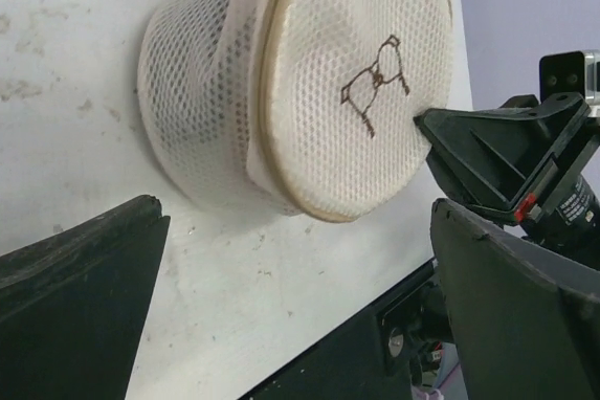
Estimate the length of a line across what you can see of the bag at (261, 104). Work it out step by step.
True span ≈ 19.8 cm
Edges: (157, 157), (451, 10)
Span in pixels = √((451 − 157)² + (157 − 10)²) = 329 px
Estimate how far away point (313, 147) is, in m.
0.218
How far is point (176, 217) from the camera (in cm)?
29.4
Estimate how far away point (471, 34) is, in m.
0.751
